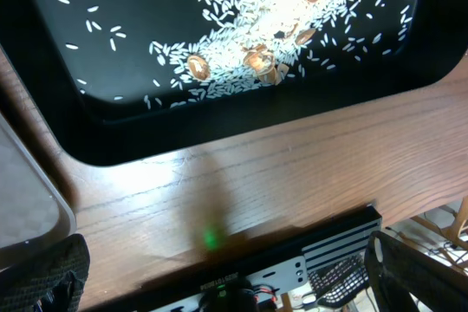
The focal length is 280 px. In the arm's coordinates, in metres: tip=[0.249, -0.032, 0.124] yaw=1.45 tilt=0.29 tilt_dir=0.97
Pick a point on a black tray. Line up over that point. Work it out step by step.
Black tray: pixel (111, 133)
Going straight down, the gripper lands at: (174, 106)
Offset right in the image ≈ -0.046 m
Offset up in the image ≈ -0.014 m
Image right, in the arm's axes = (cos(yaw), sin(yaw)) = (cos(1.45), sin(1.45)) = (0.121, 0.993)
Image up, in the arm's axes = (-sin(yaw), cos(yaw)) = (-0.993, 0.121)
Move = offset right · image right + offset up · image up = -0.046 · (0.121, 0.993) + (-0.014) · (-0.993, 0.121) = (0.008, -0.047) m
New position = tip + move = (0.249, -0.032) + (0.008, -0.047) = (0.257, -0.079) m
Distance to move = √(0.008² + (-0.047)²) = 0.048 m
Lined up before the move (within 0.02 m)? 0.048 ≥ 0.02, so no
